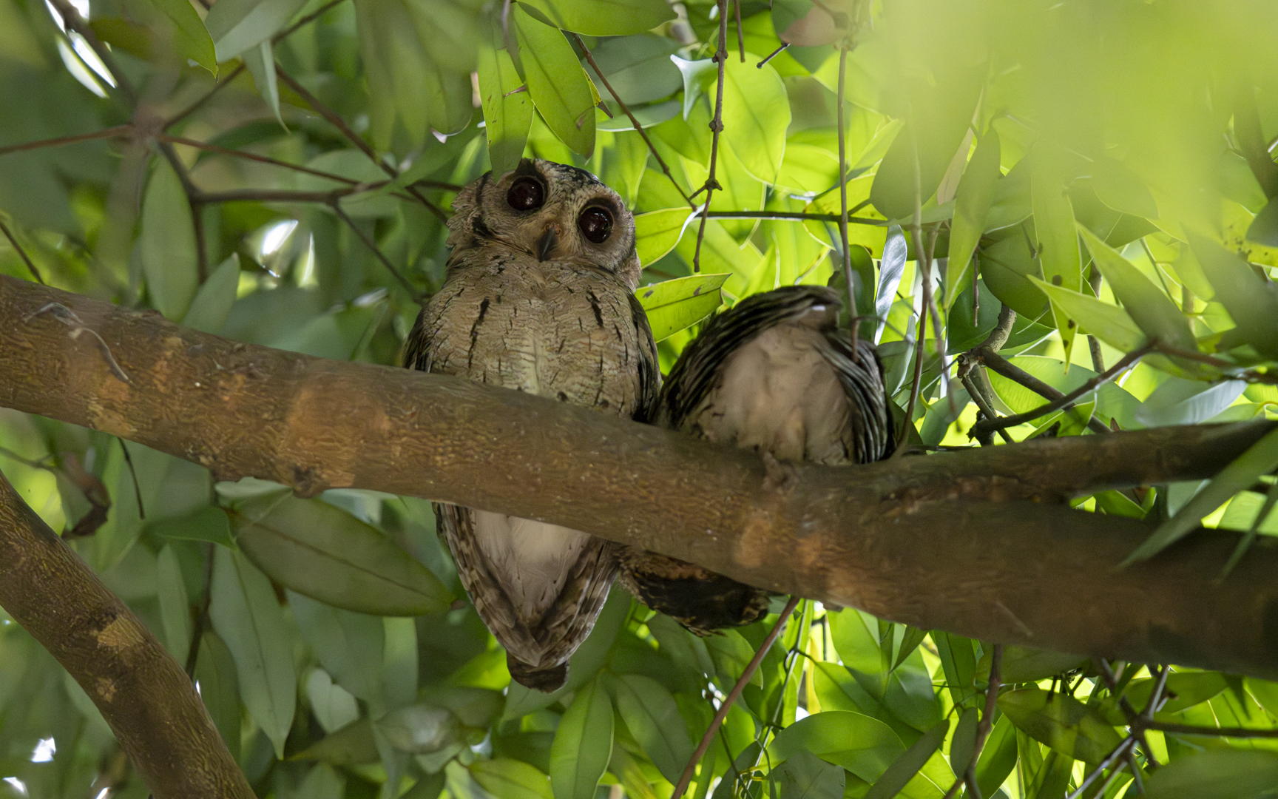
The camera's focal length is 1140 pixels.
[INFO] the green leaf located at [335, 558] size along longest axis (centimeters): 9.8
[INFO] the green leaf located at [335, 558] width (centimeters): 3.7
